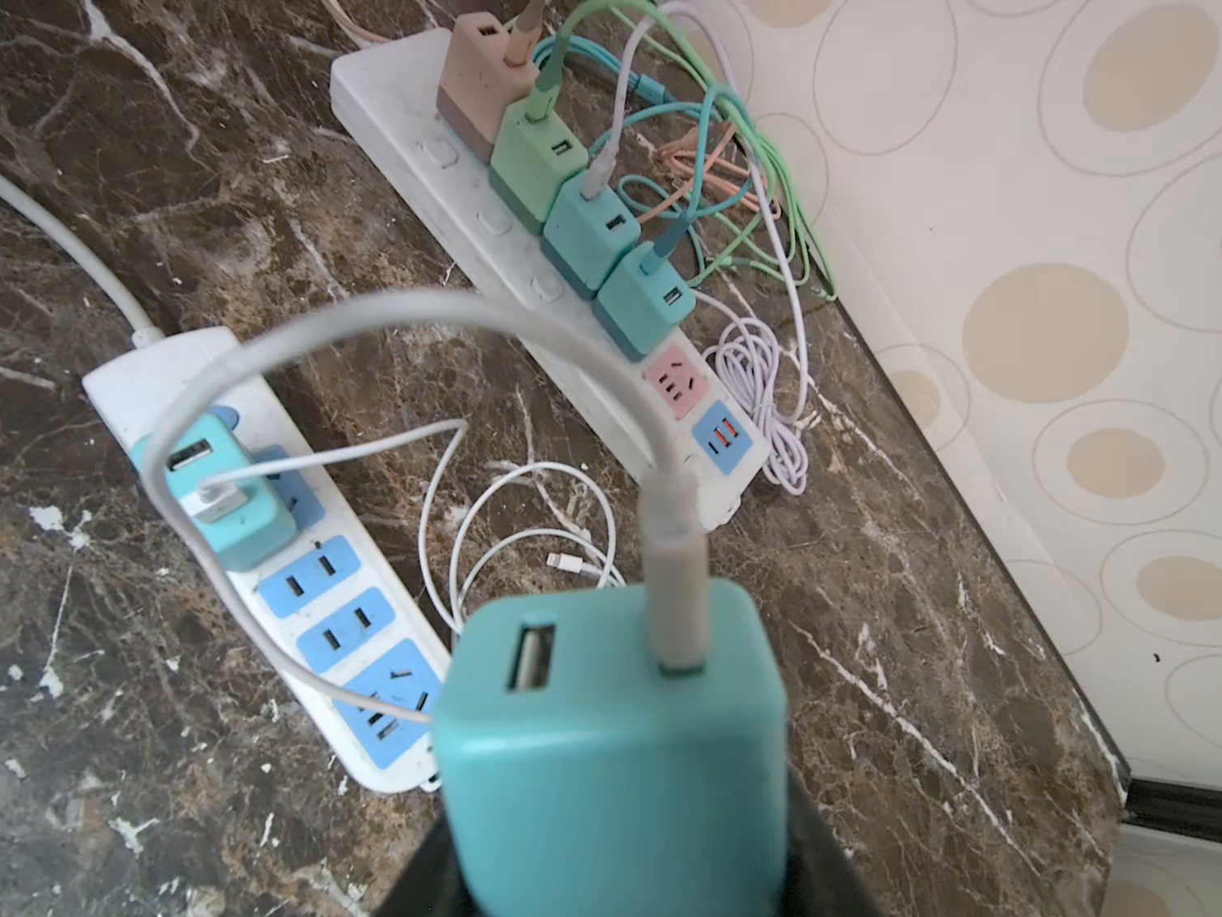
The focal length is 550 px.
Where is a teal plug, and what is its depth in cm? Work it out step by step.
Position in the image: (590, 229)
Opposite edges: (556, 268), (615, 193)
Span in pixels = √((615 - 556)² + (268 - 193)²) = 95 px
Actual span ≈ 4.7 cm
Distance = focal length · actual span / span in pixels = 550 · 4.7 / 95 = 27.2 cm
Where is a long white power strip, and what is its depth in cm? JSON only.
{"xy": [383, 79], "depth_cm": 28.0}
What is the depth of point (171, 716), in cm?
20.5
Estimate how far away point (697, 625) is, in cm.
6.3
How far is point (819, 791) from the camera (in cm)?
33.4
